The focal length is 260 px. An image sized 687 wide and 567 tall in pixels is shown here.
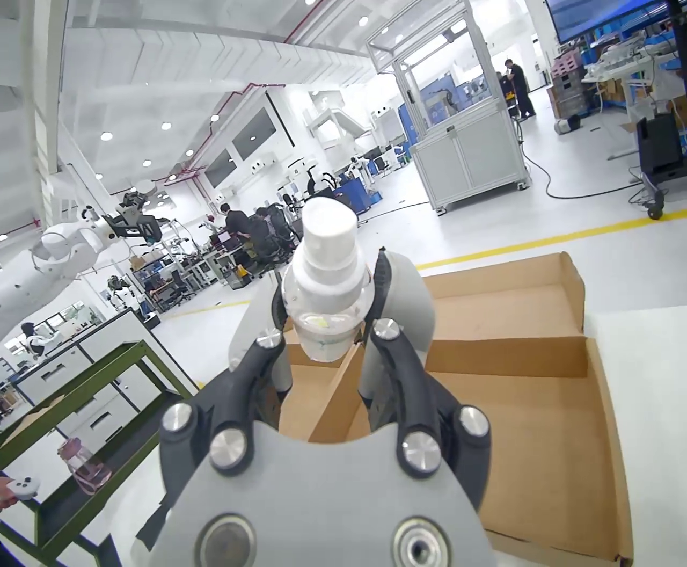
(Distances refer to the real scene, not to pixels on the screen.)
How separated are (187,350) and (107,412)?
5.312 feet

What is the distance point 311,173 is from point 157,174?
444.0 cm

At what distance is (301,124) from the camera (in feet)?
17.303

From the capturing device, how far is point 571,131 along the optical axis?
3.177 m

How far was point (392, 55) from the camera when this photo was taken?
2.841m

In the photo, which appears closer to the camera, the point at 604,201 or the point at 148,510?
the point at 148,510

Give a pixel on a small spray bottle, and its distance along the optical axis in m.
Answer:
(327, 267), 0.087 m

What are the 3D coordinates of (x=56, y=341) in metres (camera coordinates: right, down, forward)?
(-4.617, 1.100, 3.910)

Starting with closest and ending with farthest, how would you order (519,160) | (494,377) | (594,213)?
(494,377), (594,213), (519,160)

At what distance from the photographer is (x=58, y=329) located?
417.6cm

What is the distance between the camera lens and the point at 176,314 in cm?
522.4

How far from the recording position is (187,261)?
5.482m

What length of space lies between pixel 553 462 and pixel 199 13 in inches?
175.97

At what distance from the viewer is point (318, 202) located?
0.085m

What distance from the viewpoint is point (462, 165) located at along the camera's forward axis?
2.412m

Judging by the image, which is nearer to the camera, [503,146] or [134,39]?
[503,146]

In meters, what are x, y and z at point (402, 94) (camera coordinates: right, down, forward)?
(0.675, -1.844, 2.544)

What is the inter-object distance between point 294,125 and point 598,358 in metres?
6.028
